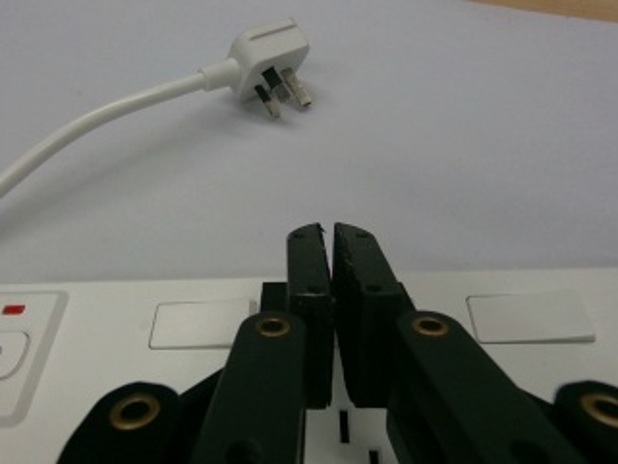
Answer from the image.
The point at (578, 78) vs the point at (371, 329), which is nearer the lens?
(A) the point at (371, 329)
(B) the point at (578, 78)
A
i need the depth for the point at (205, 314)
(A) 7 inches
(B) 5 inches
B
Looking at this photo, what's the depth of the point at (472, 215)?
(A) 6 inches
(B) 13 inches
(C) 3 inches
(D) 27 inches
A
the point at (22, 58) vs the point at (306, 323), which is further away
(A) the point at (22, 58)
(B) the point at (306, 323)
A
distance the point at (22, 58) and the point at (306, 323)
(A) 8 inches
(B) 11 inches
B
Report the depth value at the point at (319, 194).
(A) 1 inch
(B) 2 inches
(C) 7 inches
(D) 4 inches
C
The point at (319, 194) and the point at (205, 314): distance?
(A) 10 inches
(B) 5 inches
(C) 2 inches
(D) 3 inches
D
